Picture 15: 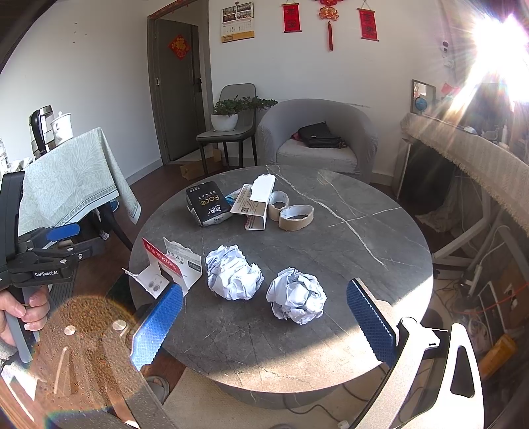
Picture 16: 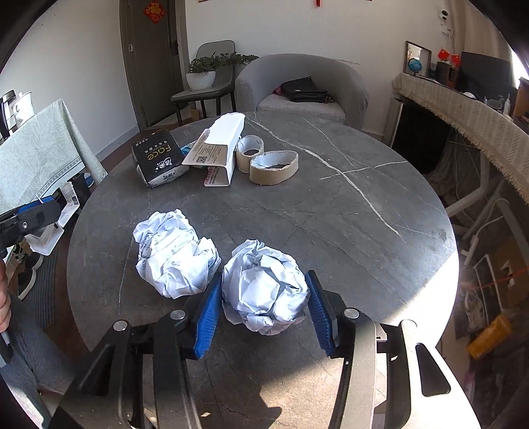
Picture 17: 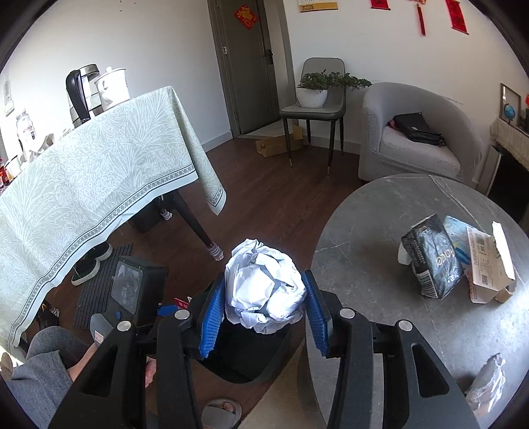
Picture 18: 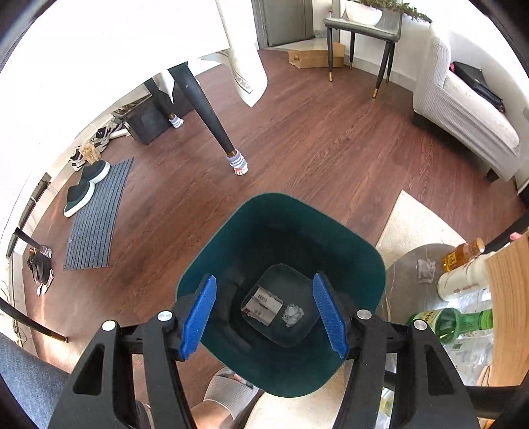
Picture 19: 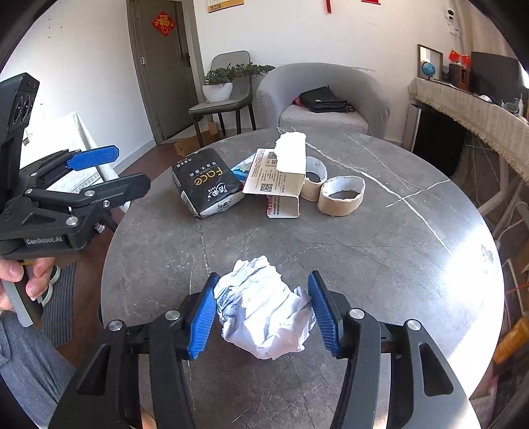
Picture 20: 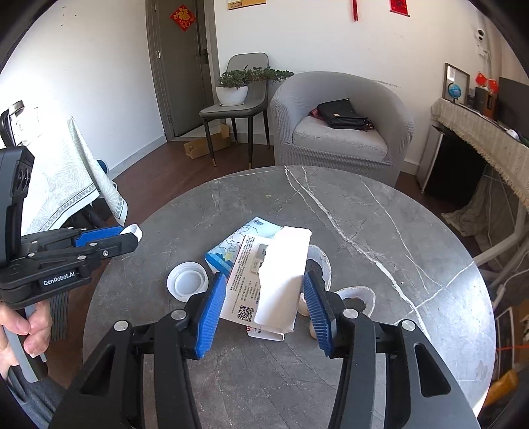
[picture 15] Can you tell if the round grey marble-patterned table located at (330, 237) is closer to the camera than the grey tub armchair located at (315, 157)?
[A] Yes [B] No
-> [A] Yes
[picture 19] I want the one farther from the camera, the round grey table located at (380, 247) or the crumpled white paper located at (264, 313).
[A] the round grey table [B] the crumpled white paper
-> [A] the round grey table
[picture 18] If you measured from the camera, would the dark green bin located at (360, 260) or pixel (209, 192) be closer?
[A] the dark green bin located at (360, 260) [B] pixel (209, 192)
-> [A] the dark green bin located at (360, 260)
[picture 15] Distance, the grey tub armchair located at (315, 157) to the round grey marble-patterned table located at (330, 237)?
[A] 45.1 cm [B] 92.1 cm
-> [B] 92.1 cm
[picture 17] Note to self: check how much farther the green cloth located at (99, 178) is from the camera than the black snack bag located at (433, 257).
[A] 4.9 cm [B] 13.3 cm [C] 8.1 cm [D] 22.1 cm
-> [D] 22.1 cm
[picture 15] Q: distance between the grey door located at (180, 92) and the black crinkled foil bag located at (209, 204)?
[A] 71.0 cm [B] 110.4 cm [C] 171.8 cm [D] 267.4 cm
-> [D] 267.4 cm
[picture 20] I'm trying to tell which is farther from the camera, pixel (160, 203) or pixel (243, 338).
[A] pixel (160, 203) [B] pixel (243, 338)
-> [A] pixel (160, 203)
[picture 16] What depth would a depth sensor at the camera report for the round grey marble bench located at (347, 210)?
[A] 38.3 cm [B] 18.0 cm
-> [B] 18.0 cm
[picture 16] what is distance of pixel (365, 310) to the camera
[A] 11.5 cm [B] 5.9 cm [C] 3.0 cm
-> [A] 11.5 cm
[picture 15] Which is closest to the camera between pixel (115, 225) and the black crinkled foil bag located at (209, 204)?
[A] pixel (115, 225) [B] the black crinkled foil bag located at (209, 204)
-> [B] the black crinkled foil bag located at (209, 204)
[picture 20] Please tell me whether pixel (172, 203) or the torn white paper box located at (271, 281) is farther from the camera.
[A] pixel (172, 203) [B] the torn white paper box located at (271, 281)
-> [A] pixel (172, 203)
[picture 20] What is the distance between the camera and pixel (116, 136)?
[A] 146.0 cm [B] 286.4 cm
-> [A] 146.0 cm
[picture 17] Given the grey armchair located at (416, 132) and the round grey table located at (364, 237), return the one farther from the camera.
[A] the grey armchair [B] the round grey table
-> [A] the grey armchair
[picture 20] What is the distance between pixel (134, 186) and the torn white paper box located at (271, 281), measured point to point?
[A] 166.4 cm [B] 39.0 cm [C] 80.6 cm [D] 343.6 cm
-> [A] 166.4 cm
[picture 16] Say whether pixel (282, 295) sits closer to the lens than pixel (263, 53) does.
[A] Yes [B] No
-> [A] Yes
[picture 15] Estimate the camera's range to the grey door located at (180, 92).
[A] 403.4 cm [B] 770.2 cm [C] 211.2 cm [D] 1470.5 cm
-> [C] 211.2 cm
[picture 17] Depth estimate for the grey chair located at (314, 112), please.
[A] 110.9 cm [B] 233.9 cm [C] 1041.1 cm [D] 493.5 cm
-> [A] 110.9 cm
